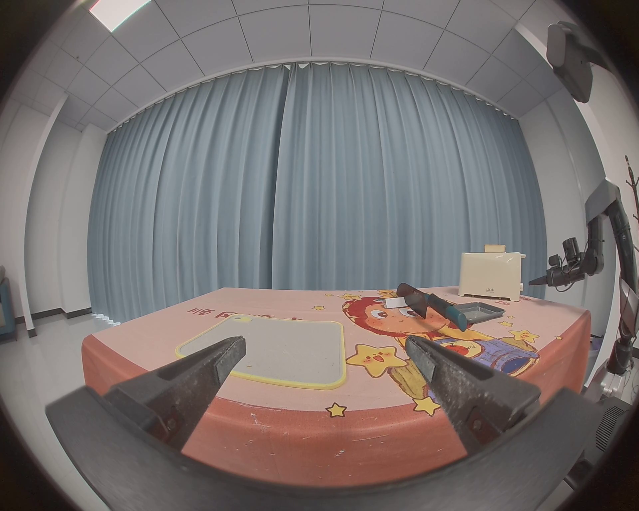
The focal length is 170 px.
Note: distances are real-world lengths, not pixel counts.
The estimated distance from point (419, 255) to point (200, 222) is 170.5 cm.
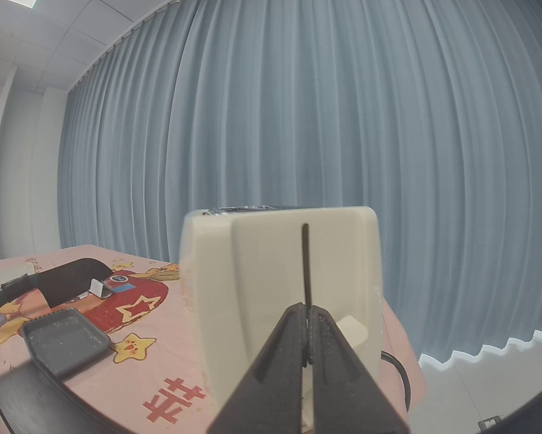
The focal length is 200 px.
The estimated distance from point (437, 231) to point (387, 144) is 45.7 cm.
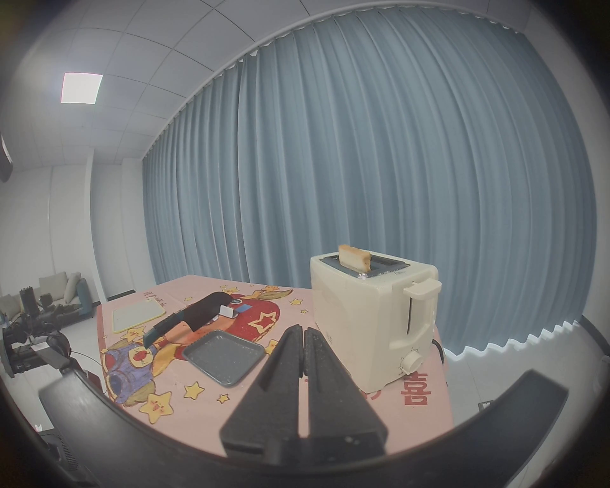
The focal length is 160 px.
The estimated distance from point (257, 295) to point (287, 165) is 86.6 cm.
